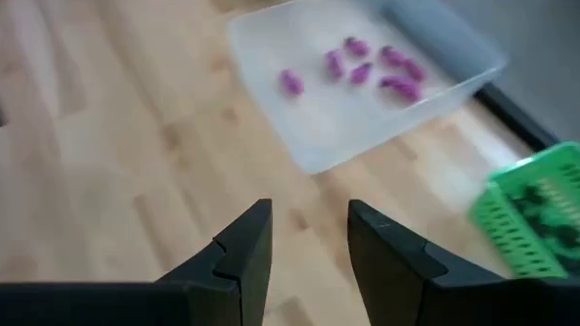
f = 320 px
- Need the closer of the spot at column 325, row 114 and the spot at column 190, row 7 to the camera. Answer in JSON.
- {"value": "spot at column 325, row 114"}
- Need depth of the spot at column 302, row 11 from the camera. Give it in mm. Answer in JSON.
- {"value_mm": 459}
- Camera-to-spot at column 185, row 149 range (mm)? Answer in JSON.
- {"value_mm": 331}
